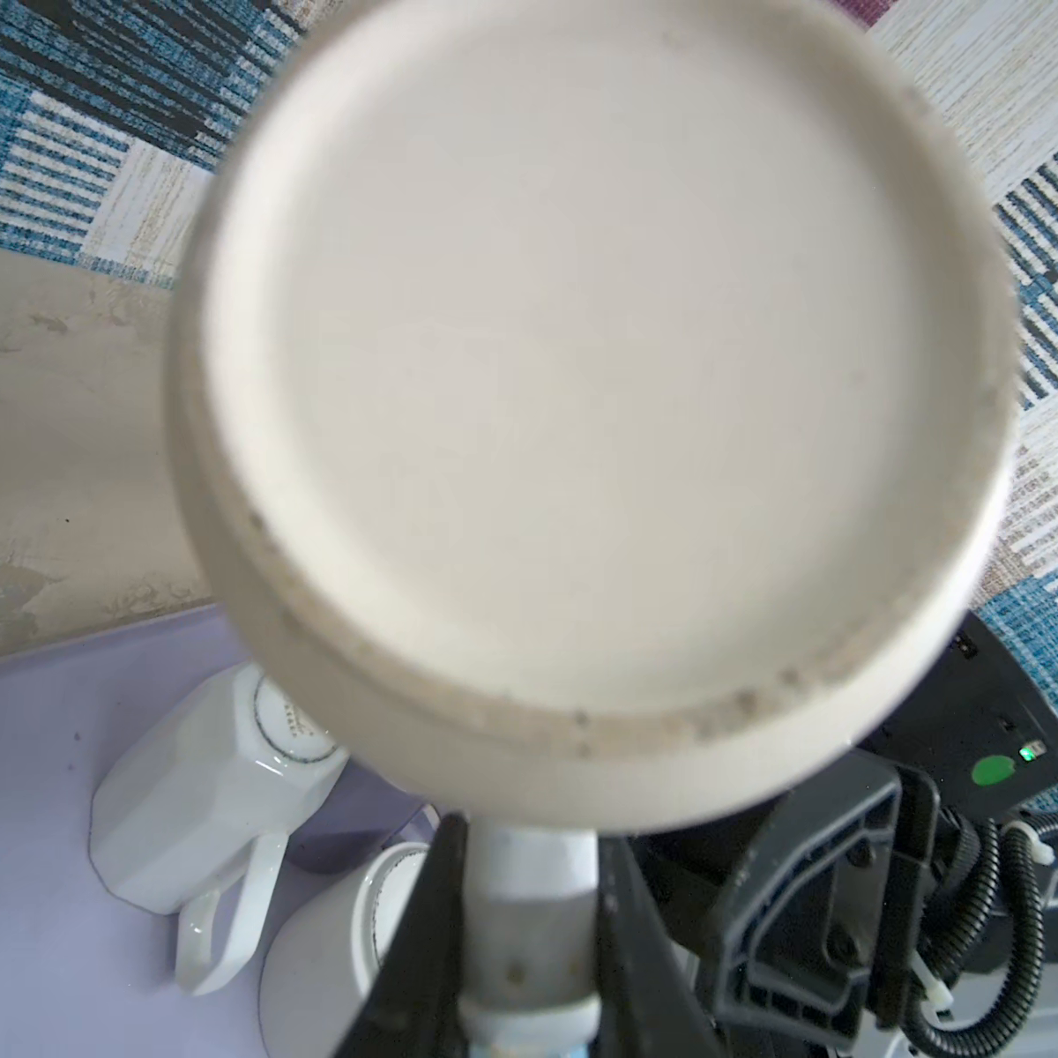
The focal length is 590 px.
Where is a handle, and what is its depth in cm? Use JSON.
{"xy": [202, 975], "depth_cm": 25.2}
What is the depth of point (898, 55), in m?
0.566
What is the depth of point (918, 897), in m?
0.167
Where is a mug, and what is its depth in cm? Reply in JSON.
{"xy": [202, 802], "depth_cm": 24.6}
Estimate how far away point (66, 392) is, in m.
0.415
